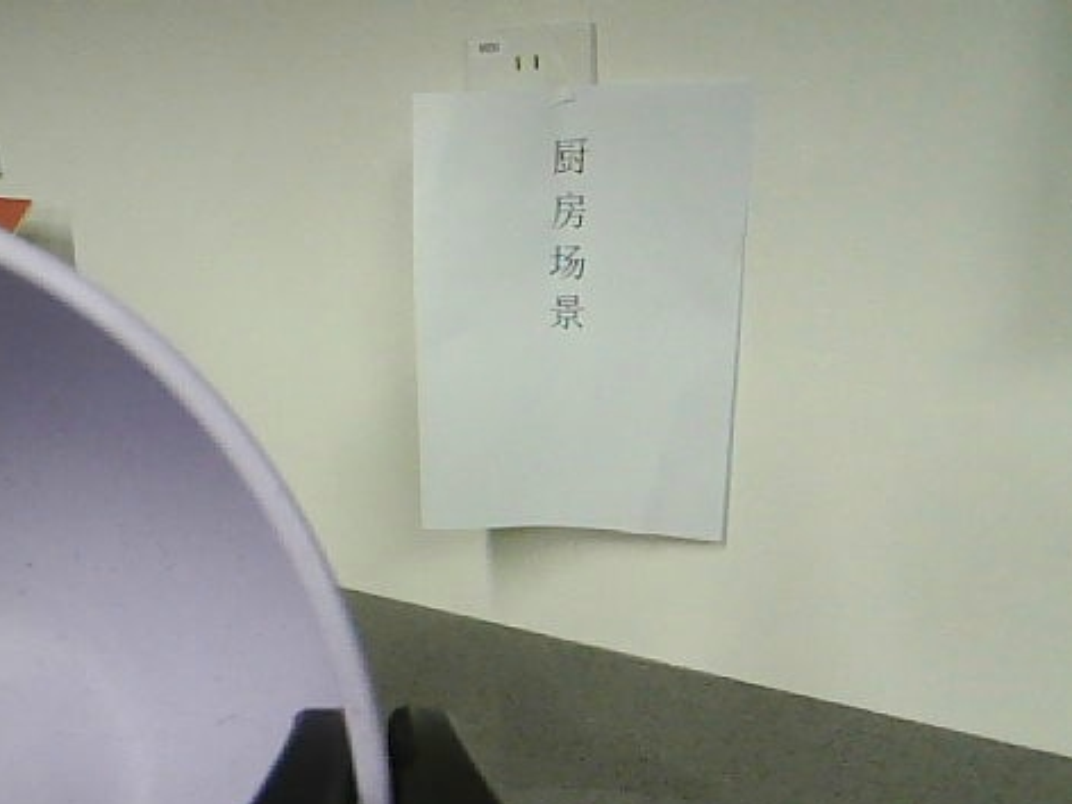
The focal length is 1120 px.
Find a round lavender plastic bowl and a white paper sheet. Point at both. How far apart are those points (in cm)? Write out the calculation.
Round lavender plastic bowl: pixel (1, 618), depth ≈ 16.7 cm
White paper sheet: pixel (575, 214), depth ≈ 70.9 cm
Offset in the image plane ≈ 26.5 cm
Depth offset = 70.9 − 16.7 = 54.2 cm
Straight-line distance = √(offset in the image plane² + depth offset²) = √(26.5² + 54.2²) = 60.3 cm
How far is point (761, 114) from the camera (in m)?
0.65
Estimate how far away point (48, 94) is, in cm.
92.8
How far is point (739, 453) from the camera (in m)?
0.74
